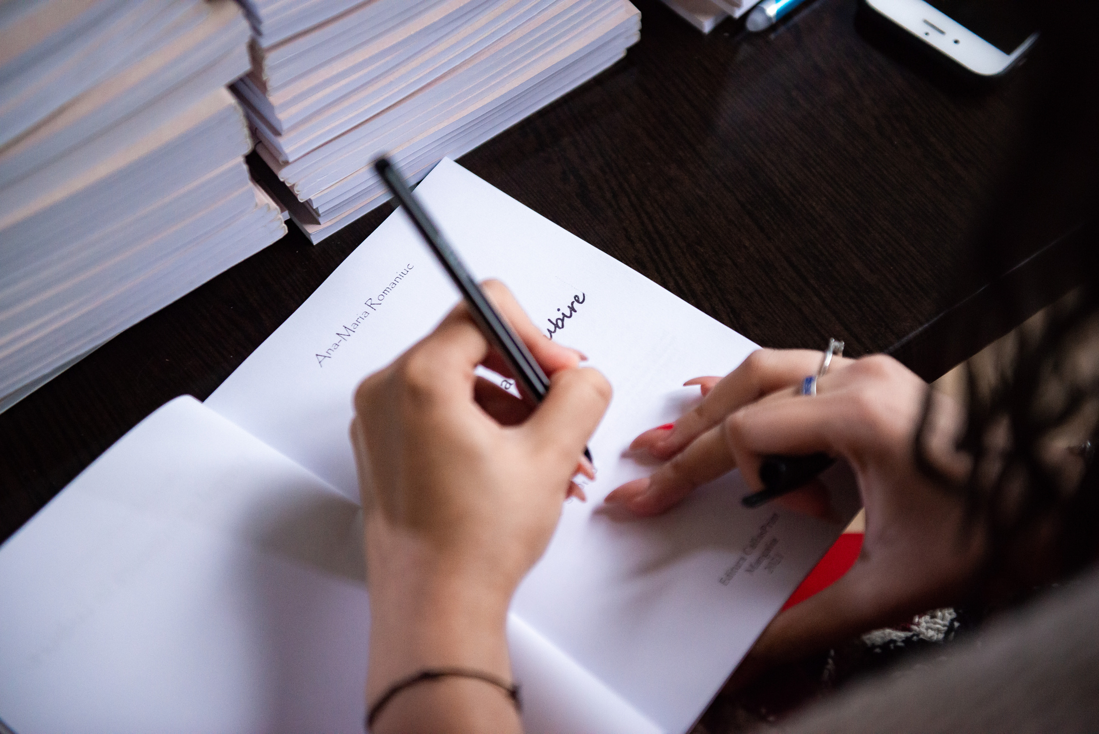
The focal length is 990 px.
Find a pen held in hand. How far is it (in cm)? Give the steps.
Location: (471, 293)
Edge pixels: (378, 158), (592, 461)
Apparent span = sqrt((592 - 378)**2 + (461 - 158)**2) = 371 px
Physical span ~ 13.0 cm
Distance = focal length * physical span / apparent span = 990 * 13.0 / 371 = 34.7 cm
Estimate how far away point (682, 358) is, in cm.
43.8
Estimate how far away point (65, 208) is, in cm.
36.8
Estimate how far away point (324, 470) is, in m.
0.412
